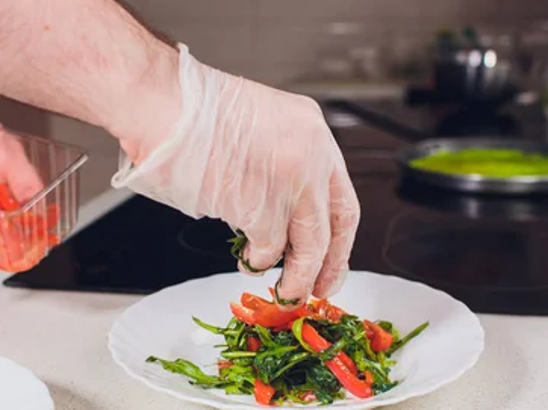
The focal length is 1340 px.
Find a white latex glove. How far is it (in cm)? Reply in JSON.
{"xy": [255, 177], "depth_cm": 82.9}
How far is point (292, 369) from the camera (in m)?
0.881
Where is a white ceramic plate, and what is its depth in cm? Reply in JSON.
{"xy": [356, 297], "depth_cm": 99.7}
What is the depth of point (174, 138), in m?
0.792
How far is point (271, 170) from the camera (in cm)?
82.7
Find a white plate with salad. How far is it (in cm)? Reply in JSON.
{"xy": [297, 345], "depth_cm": 88.7}
